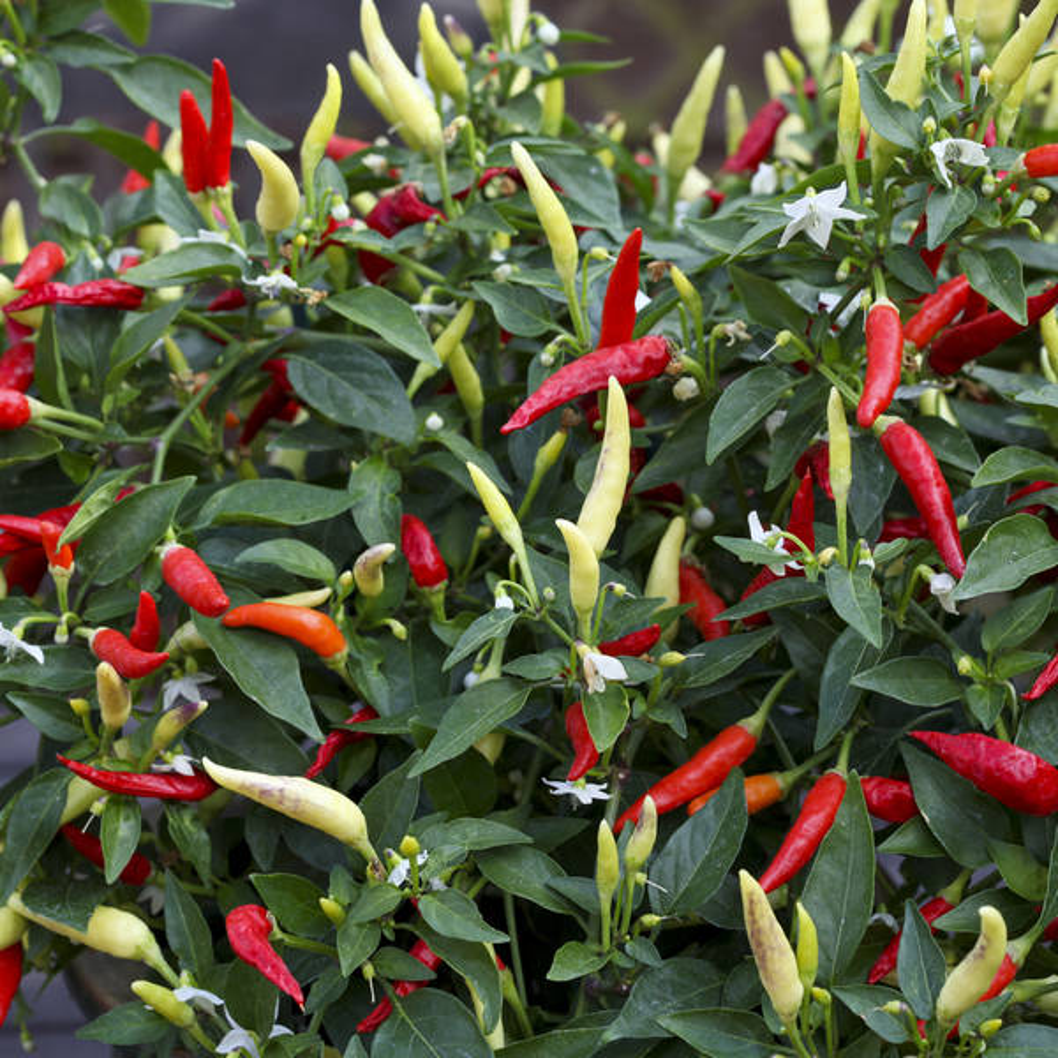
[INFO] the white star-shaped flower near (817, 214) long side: 0.019 m
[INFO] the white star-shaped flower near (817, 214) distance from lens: 0.507 m
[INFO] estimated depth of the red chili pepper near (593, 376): 0.539 m
